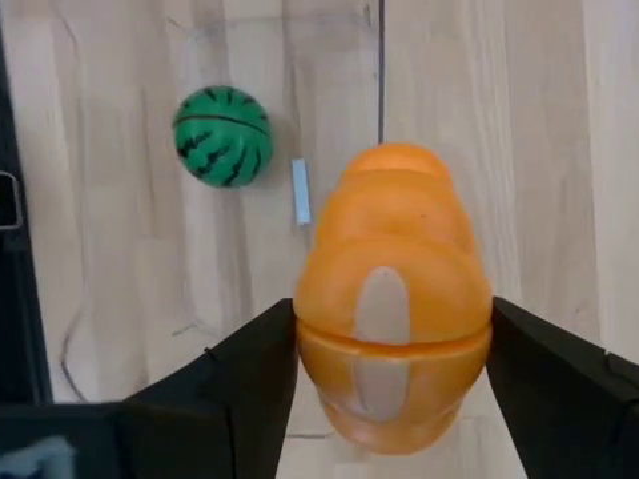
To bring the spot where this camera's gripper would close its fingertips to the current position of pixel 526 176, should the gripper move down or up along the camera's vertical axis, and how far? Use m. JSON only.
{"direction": "up", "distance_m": 0.059}

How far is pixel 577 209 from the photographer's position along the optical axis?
262mm

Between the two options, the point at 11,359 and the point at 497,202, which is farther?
the point at 11,359

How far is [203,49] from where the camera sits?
31.0 centimetres

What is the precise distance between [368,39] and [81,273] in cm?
27.7

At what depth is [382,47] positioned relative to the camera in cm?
28.2

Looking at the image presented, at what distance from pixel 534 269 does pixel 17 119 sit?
398 millimetres

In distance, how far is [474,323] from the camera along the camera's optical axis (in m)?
0.078

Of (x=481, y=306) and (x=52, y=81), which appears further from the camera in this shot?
(x=52, y=81)

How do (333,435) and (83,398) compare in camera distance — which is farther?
(83,398)

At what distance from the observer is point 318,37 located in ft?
0.953

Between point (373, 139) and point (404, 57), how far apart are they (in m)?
0.056

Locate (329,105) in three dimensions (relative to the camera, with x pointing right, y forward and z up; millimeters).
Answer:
(7, 293, 90)

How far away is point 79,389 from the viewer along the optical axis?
1.172 feet

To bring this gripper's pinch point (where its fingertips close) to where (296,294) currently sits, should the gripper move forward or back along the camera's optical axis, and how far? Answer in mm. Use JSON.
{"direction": "back", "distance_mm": 19}

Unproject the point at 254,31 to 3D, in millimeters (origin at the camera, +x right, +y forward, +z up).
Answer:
(-44, 300, 143)

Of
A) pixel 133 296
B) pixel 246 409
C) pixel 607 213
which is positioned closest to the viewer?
pixel 246 409

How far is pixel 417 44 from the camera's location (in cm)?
27.6

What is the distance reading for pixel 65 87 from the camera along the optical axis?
13.28 inches

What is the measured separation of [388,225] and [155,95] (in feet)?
0.968

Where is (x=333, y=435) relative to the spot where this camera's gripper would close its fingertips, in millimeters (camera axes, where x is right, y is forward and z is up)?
(-7, 203, -123)

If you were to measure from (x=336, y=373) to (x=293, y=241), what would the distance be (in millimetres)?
229

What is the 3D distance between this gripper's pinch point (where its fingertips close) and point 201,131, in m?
0.179

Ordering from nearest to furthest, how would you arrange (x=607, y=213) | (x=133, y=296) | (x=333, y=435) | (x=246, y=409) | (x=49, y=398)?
(x=246, y=409), (x=607, y=213), (x=333, y=435), (x=133, y=296), (x=49, y=398)

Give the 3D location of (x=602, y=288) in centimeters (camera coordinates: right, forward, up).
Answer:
(18.1, 26.2, -3.1)

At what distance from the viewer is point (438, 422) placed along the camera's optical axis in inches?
3.39

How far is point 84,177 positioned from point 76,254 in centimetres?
6.0
